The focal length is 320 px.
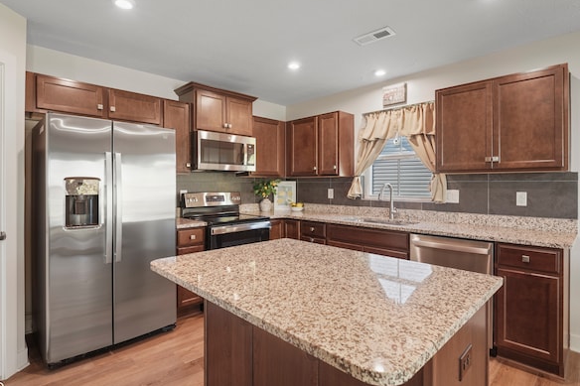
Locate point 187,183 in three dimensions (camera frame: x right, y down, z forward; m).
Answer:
(-1.20, -0.12, 3.74)

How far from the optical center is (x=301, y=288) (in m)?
1.12

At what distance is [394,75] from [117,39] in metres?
2.70

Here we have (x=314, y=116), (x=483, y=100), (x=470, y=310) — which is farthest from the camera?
(x=314, y=116)

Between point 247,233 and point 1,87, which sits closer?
point 1,87

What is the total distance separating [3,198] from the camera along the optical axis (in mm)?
2149

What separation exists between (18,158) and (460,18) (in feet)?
10.8

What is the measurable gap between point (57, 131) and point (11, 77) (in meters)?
0.46

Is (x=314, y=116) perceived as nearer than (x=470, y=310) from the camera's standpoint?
No

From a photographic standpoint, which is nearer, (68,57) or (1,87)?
(1,87)

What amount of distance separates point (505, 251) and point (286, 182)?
9.84 ft

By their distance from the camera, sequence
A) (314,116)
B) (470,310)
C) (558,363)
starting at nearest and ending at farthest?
(470,310) < (558,363) < (314,116)

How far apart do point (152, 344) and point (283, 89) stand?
10.1 feet

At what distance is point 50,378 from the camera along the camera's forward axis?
2152mm

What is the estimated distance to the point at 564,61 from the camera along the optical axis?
8.15ft

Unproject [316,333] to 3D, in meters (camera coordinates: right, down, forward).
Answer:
(0.06, 0.34, 0.77)

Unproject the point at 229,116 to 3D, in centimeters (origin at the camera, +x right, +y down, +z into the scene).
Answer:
(-70, -89, 371)

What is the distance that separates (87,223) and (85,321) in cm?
71

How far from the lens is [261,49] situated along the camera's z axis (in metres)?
2.82

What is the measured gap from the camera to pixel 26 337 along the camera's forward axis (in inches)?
108

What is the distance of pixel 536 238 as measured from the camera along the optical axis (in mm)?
2230

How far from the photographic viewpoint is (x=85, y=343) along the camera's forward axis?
2.35 meters

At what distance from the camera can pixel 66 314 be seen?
2.27m
